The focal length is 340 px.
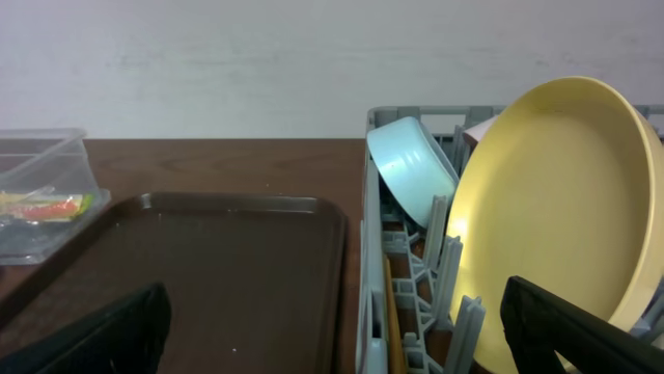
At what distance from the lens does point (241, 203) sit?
431 mm

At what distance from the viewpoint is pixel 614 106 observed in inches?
7.10

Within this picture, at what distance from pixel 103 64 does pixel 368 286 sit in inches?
24.86

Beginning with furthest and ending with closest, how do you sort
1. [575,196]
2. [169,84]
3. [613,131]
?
[169,84]
[575,196]
[613,131]

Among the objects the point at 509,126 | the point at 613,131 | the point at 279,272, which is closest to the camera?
the point at 613,131

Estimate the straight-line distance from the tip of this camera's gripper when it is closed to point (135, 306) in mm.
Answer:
49

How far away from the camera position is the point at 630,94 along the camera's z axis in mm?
522

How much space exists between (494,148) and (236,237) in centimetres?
27.7

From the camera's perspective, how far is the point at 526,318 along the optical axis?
84 millimetres

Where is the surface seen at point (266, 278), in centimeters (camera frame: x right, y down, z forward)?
(-6.0, 9.0, 32.4)

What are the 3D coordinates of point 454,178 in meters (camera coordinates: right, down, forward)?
(0.121, -0.007, 0.323)

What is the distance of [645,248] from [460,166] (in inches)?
11.92

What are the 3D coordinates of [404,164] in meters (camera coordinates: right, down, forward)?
(0.070, -0.019, 0.314)

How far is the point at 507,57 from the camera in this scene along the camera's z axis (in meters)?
0.512

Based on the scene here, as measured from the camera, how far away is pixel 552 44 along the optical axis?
0.497m

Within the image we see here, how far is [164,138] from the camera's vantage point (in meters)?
0.638

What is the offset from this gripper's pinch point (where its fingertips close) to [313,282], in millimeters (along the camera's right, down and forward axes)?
(-14, 56, 223)

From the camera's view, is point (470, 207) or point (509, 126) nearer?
point (509, 126)

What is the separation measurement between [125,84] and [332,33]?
381mm

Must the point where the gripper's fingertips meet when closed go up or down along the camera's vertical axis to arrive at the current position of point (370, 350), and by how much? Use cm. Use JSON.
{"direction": "down", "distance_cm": 4.3}

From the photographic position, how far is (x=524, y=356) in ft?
0.279

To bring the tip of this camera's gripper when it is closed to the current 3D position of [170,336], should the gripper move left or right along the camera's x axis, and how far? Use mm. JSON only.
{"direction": "left", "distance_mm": 129}

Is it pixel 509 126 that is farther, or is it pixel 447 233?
pixel 447 233

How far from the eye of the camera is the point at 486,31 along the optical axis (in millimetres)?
497

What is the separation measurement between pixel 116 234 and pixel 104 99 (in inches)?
13.83

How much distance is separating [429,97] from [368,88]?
3.93 inches

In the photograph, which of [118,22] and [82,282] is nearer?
[82,282]
